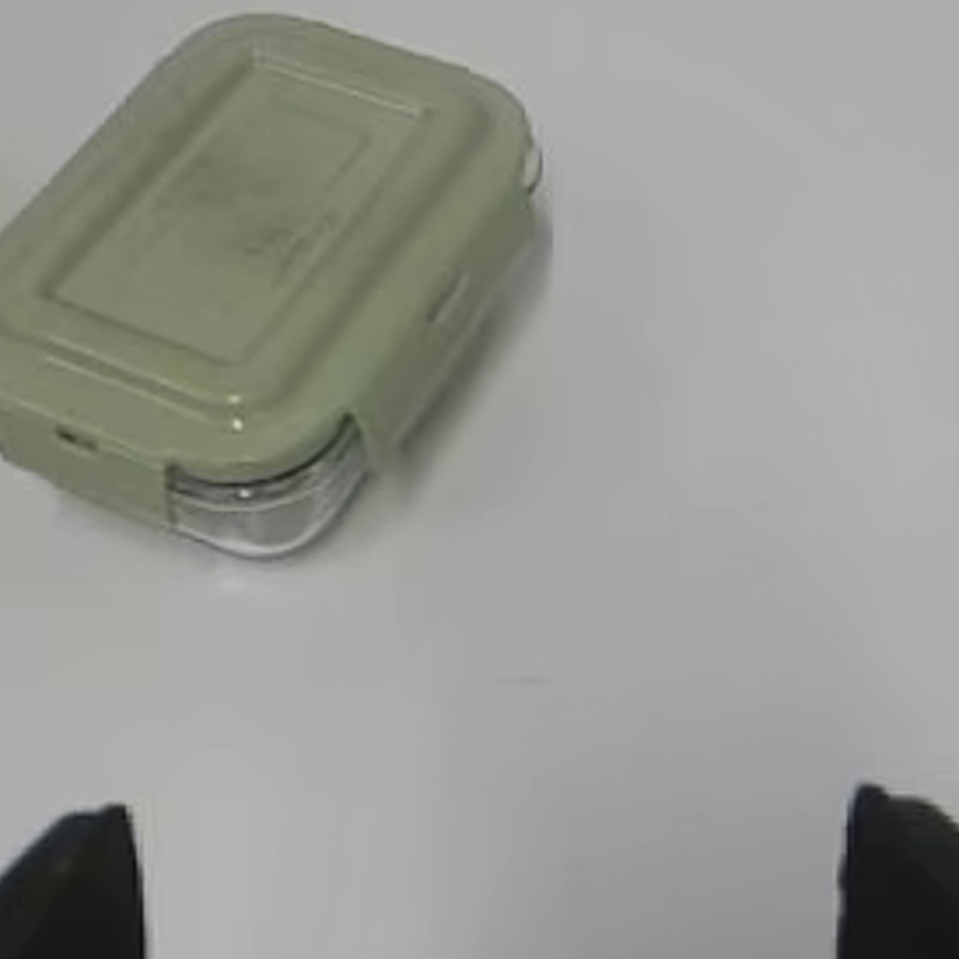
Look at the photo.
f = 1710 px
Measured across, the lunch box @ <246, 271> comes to 4.3 in.
